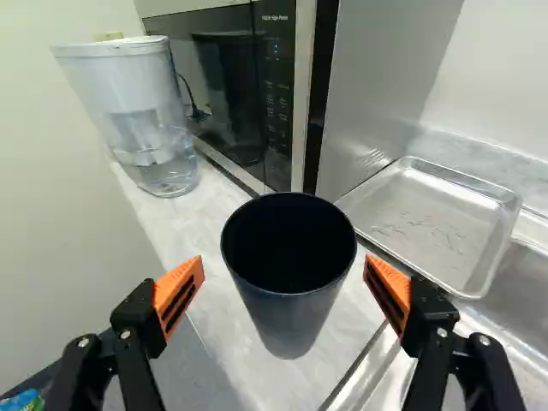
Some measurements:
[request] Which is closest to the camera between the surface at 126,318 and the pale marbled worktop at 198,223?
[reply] surface at 126,318
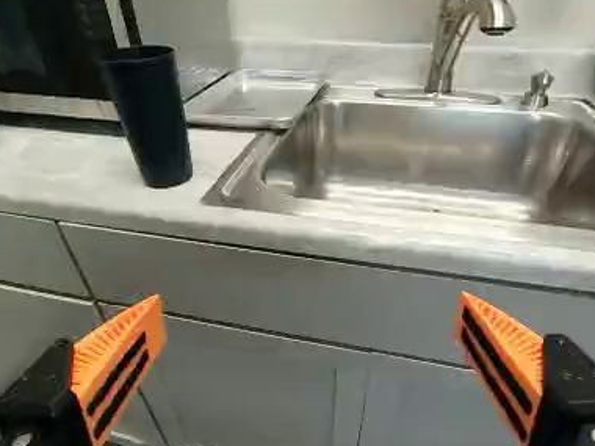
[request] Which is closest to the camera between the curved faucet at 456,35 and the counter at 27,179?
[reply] counter
